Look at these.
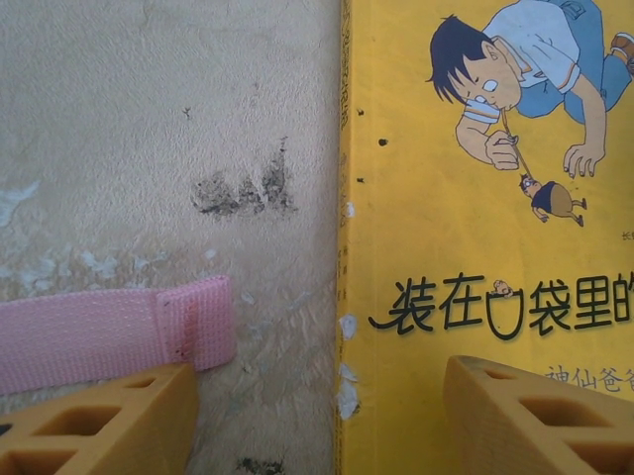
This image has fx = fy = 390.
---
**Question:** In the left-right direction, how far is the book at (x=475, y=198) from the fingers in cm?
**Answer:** right: 4.9

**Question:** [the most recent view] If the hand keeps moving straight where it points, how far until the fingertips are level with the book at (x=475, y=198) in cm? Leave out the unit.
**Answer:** 4.2

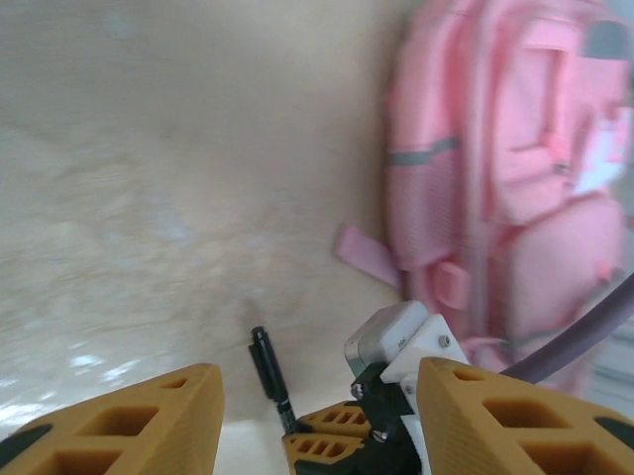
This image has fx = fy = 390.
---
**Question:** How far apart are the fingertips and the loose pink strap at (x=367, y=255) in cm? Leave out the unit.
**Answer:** 21.5

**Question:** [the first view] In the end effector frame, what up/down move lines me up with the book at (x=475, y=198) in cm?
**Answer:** up: 3.0

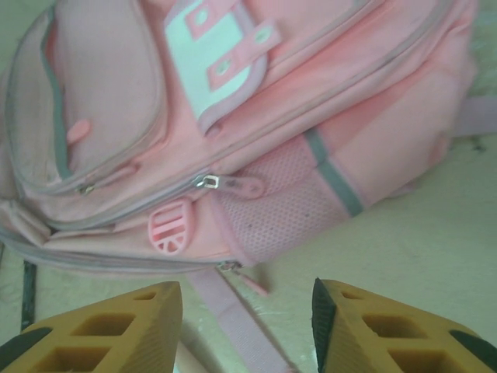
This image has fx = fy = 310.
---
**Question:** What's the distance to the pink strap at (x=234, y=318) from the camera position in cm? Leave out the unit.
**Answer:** 23.5

